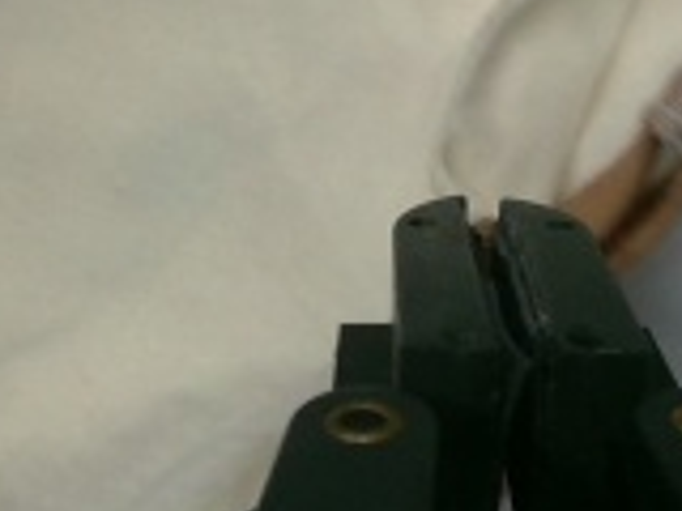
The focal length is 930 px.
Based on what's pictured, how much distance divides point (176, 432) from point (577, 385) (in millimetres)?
78

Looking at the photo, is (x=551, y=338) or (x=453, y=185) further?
(x=453, y=185)

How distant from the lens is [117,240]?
159 millimetres

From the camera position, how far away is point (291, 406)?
119 millimetres

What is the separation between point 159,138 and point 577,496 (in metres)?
0.11

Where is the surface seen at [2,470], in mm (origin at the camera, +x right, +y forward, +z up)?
(-51, 144, -32)

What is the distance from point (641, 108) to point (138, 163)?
0.09 meters

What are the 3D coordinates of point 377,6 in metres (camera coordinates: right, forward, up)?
(0.007, 0.169, 0.046)

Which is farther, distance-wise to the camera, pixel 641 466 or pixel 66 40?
pixel 66 40

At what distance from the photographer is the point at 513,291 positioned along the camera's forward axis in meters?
0.09

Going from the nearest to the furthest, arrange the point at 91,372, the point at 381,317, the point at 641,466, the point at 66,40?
1. the point at 641,466
2. the point at 381,317
3. the point at 91,372
4. the point at 66,40

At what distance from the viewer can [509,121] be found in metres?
0.13

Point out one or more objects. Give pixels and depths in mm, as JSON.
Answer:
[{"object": "tan strap", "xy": [645, 210], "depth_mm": 120}]

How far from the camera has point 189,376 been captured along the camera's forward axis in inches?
5.59

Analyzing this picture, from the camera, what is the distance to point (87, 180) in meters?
0.17

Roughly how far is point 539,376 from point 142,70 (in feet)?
0.40

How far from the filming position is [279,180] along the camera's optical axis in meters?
0.16

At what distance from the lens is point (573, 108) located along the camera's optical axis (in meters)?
0.13
